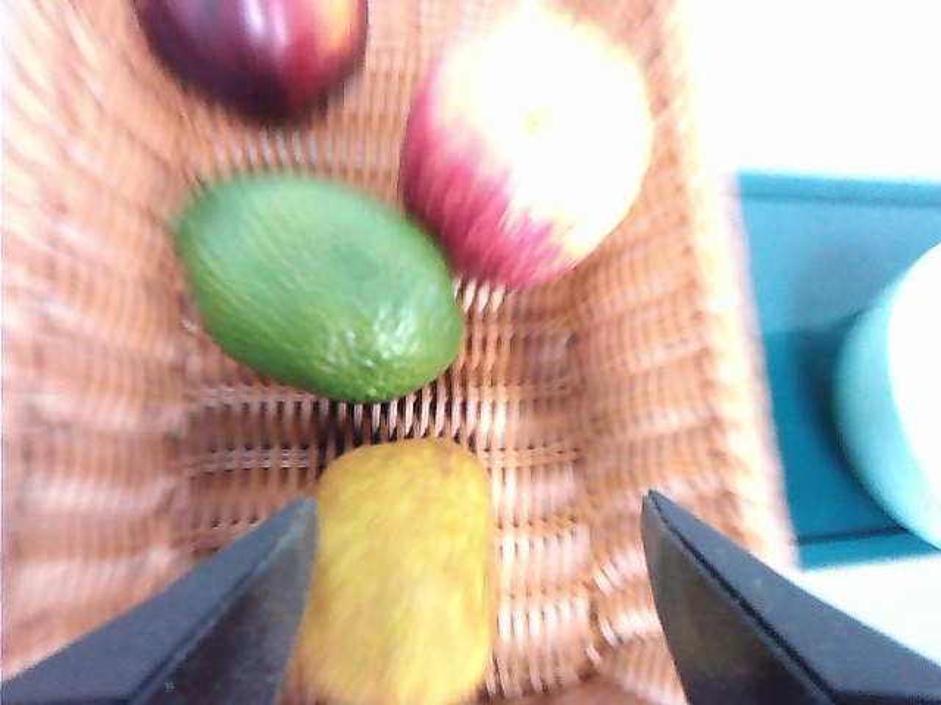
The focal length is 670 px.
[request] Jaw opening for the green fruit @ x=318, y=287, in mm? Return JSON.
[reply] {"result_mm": 58}
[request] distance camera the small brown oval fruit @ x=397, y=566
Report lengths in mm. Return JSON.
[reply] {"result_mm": 163}
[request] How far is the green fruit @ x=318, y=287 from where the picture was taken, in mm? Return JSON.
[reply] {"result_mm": 176}
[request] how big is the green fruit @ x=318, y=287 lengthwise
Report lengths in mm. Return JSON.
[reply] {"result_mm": 85}
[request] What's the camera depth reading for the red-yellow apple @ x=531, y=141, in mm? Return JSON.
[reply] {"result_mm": 178}
